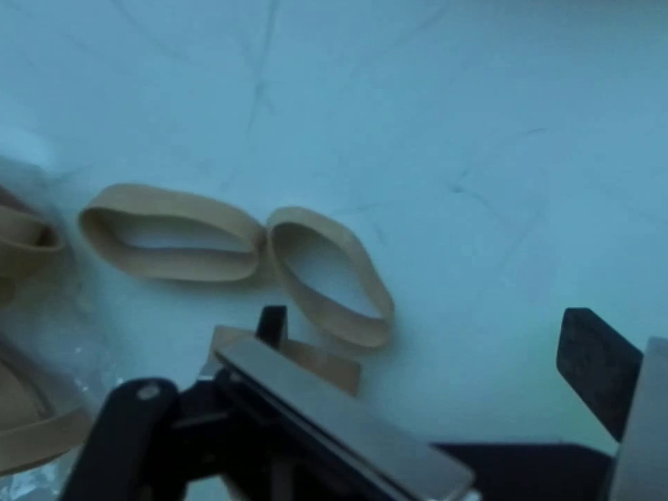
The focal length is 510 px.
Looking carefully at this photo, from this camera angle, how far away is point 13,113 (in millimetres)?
141

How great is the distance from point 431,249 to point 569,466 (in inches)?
3.14

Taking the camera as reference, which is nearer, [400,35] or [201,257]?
[400,35]

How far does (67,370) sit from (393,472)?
0.499 ft

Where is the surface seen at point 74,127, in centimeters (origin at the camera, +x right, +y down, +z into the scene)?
(-7.3, -3.4, 14.2)

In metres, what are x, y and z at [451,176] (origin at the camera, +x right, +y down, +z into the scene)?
(0.034, -0.021, 0.146)

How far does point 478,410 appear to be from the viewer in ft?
0.618

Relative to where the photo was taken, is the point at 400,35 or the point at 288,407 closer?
the point at 288,407

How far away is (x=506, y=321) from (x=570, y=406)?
4.6 centimetres

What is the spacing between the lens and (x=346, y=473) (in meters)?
0.079

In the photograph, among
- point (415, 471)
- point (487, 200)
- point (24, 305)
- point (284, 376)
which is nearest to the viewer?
point (415, 471)

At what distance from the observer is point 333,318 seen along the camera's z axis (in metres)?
0.167

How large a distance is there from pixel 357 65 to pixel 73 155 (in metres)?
0.085

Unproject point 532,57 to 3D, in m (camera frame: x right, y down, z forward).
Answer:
(0.050, -0.048, 0.129)

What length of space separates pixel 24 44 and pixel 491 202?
0.133 meters

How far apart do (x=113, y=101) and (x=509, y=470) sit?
12.9 centimetres

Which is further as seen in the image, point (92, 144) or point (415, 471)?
point (92, 144)

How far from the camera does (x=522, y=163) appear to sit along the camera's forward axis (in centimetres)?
14.3

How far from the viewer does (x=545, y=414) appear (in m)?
0.187

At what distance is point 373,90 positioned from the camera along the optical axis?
13.4cm

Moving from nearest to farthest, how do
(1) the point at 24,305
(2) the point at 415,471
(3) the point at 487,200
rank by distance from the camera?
(2) the point at 415,471 → (3) the point at 487,200 → (1) the point at 24,305

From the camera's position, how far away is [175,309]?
0.174 metres

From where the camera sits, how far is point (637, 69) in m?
0.129
